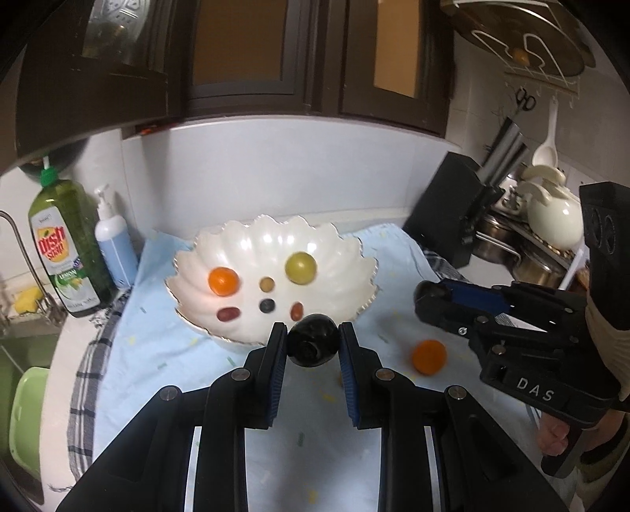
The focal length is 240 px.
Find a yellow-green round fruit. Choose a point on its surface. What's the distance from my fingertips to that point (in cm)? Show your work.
Where the fingertips would meet: at (311, 330), depth: about 13.1 cm
Yellow-green round fruit: at (300, 267), depth: about 35.0 cm
Forward = object depth - fingertip depth = 35.0 - 13.1 = 21.9 cm
Right of the fingertips: about -1.6 cm
Down from the fingertips: about -3.5 cm
Total distance = sqrt(forward^2 + right^2 + down^2) = sqrt(21.9^2 + (-1.6)^2 + (-3.5)^2) = 22.2 cm
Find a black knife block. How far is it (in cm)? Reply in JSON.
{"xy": [443, 221], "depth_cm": 42.9}
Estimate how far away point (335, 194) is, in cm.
47.1
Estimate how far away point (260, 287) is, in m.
0.346
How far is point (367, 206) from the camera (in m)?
0.517
